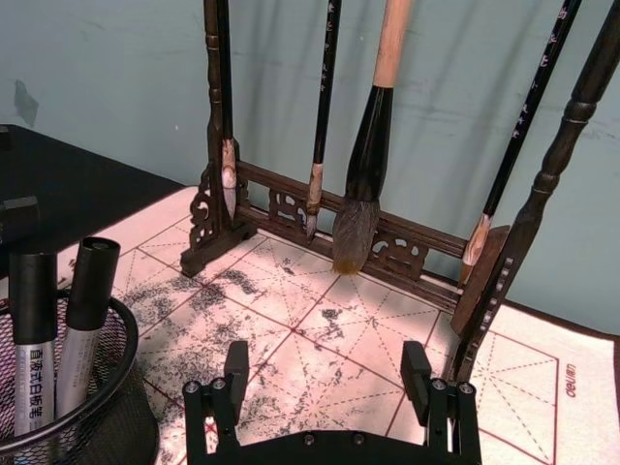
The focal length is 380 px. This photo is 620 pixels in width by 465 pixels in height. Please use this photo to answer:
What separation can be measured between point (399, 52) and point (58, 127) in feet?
1.906

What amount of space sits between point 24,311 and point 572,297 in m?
0.405

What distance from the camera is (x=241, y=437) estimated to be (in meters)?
0.241

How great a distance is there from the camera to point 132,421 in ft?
0.637

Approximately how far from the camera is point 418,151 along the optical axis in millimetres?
356

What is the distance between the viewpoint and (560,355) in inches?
12.25

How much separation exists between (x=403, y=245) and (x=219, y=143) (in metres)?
0.174

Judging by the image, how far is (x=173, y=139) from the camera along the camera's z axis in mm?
490

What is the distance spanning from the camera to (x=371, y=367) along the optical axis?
289mm

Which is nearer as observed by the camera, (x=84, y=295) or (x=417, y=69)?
(x=84, y=295)

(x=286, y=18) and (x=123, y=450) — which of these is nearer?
(x=123, y=450)

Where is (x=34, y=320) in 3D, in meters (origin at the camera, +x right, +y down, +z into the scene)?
(-0.117, 0.038, 0.162)

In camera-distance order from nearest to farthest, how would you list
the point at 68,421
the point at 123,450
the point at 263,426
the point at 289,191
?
the point at 68,421 → the point at 123,450 → the point at 263,426 → the point at 289,191

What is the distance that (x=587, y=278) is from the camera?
33.0 cm

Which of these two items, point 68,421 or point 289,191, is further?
point 289,191

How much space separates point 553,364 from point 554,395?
0.032 m

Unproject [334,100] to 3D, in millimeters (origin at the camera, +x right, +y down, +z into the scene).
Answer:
(26, -128, 369)

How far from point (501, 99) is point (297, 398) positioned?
28.0 centimetres

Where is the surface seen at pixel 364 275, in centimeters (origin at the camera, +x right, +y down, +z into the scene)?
(5.6, 4.3, 37.8)

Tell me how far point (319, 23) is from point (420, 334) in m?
0.288

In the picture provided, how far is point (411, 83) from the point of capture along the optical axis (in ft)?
1.088

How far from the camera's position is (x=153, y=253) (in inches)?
15.09

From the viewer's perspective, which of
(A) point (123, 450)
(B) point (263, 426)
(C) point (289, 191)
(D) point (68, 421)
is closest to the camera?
(D) point (68, 421)
